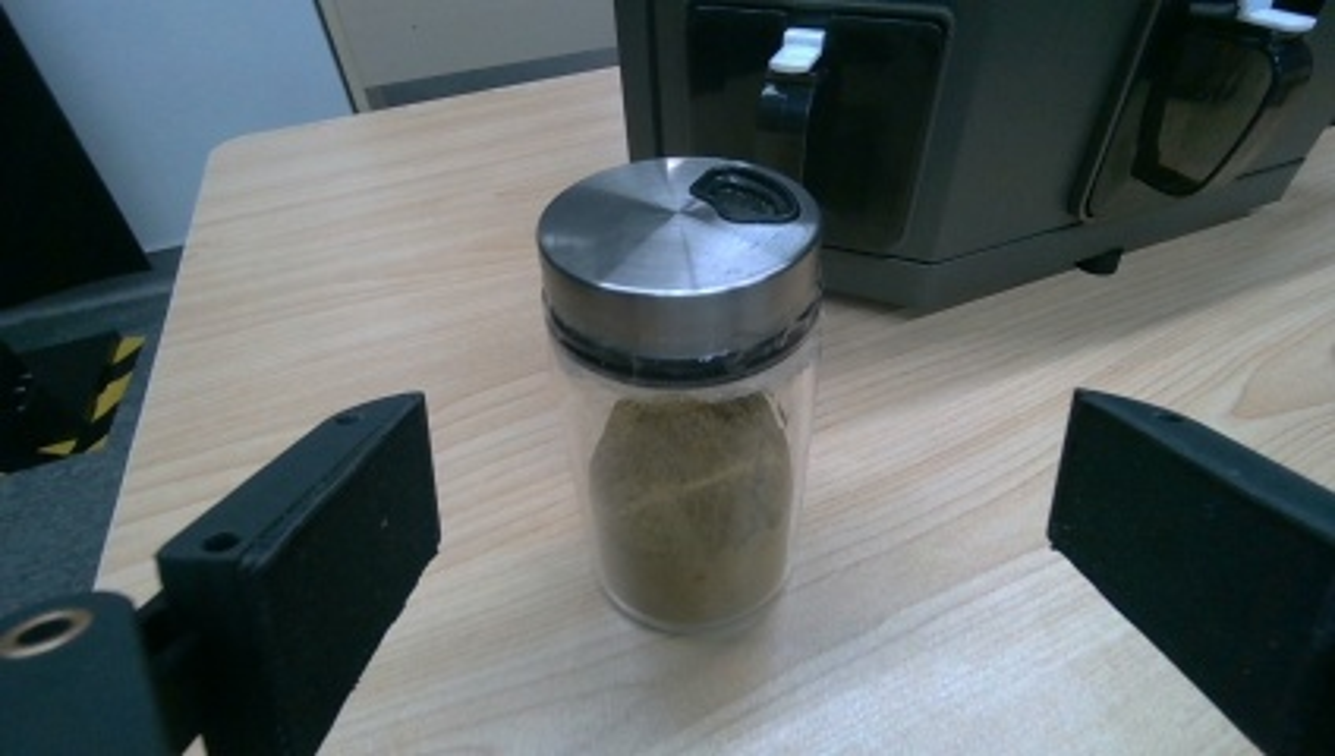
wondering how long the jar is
around 9.9cm
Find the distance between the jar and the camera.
around 10.8cm
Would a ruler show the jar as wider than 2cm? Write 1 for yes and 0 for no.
1
